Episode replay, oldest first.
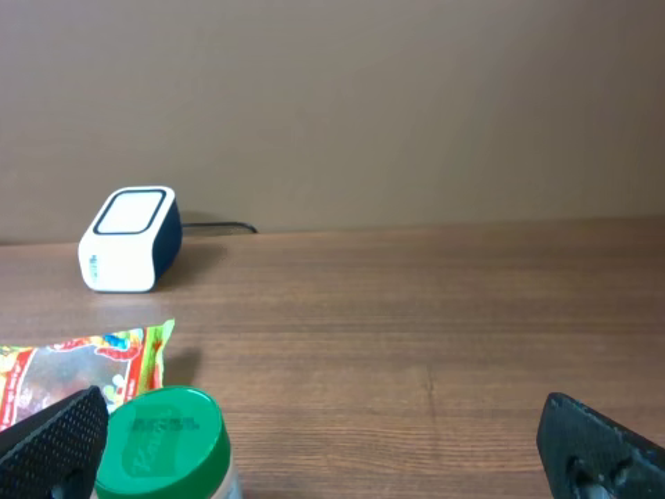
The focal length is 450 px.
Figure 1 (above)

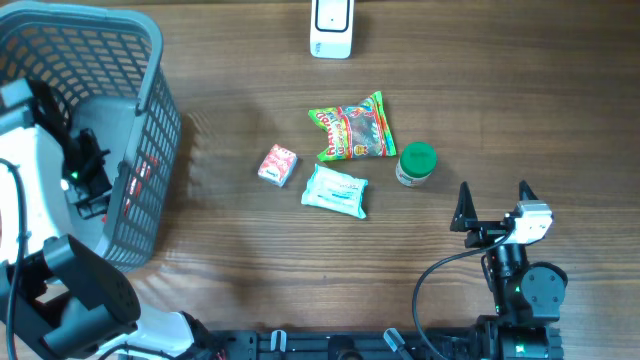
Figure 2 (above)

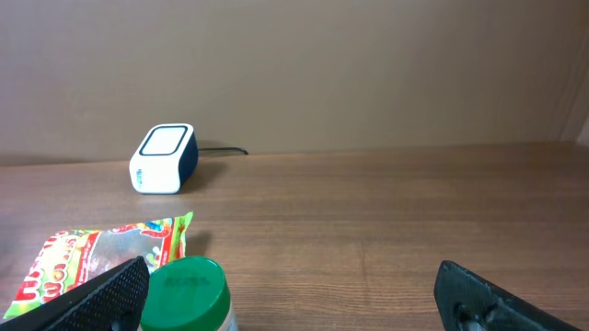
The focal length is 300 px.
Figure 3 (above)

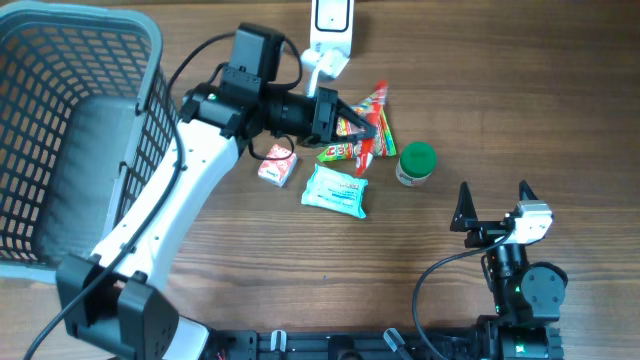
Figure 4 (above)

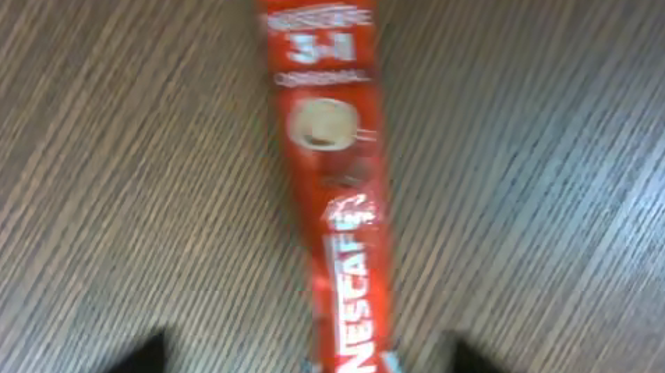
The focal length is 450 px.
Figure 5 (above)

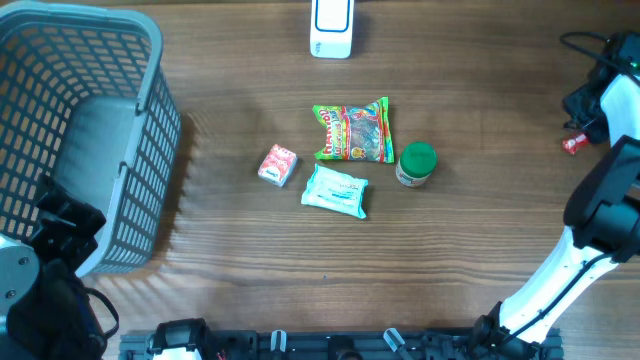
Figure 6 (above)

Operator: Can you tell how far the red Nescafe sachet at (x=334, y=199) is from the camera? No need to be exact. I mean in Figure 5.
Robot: Roughly 132 millimeters from the viewpoint.
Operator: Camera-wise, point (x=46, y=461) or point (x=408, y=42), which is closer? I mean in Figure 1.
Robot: Point (x=46, y=461) is the nearer one.
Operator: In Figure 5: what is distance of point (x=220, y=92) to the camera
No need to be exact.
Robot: Point (x=220, y=92) sits about 142 millimeters away.
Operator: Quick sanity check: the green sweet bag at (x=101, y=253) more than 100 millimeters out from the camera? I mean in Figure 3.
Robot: Yes.
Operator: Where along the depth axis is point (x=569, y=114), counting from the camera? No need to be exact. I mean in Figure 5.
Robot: It's roughly 153 millimeters from the lens.
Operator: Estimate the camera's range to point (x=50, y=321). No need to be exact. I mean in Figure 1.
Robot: Roughly 466 millimeters from the viewpoint.
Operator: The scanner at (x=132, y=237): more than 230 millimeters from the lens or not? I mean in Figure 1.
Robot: Yes.
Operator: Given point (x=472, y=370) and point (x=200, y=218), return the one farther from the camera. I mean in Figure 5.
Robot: Point (x=200, y=218) is the more distant one.
